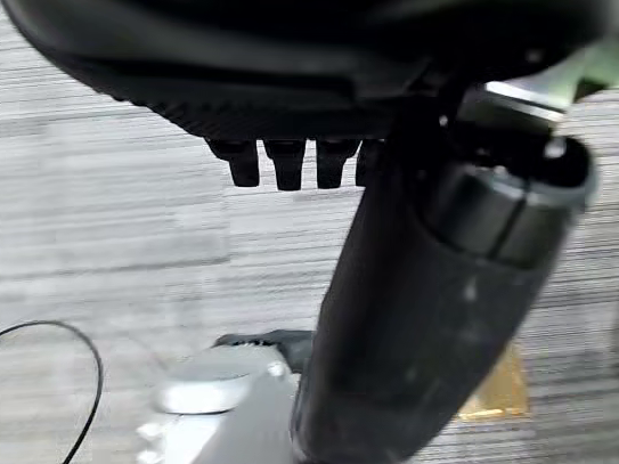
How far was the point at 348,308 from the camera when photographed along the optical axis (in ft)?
0.200

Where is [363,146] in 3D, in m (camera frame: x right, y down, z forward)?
(0.018, -0.028, 0.114)

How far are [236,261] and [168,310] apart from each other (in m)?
0.146

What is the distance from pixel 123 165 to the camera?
658 mm

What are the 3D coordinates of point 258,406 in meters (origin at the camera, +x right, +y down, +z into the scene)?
(-0.026, 0.090, 0.175)

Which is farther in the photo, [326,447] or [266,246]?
[266,246]

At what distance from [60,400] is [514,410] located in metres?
0.782

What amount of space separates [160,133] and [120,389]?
465 mm

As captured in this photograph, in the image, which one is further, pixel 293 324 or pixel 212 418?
pixel 293 324

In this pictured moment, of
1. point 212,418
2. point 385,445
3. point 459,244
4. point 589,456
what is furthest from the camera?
point 589,456

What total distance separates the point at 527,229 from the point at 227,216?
24.65 inches

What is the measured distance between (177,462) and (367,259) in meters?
0.253

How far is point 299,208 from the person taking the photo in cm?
64.8

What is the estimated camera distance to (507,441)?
1.904ft

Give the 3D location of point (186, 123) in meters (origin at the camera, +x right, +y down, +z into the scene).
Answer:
(-0.026, -0.023, 0.074)

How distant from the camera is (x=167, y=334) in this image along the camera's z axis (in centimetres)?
60.1

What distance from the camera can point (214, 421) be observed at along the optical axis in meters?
0.232

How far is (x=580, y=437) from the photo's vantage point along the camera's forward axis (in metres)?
0.585

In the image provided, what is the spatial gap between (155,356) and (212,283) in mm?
156

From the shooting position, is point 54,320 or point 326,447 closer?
point 326,447

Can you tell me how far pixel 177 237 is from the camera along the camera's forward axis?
2.077 feet

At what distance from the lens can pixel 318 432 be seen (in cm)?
7.2

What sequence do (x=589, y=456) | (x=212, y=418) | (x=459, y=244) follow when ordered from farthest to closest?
(x=589, y=456)
(x=212, y=418)
(x=459, y=244)
